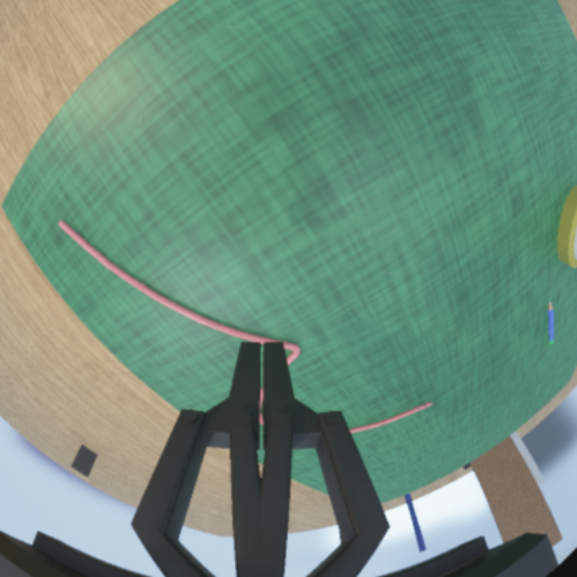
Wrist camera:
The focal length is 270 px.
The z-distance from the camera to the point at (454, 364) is 23.0 cm.
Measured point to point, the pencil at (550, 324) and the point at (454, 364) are 17.6 cm apart.
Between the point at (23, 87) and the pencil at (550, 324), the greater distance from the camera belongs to the point at (23, 87).
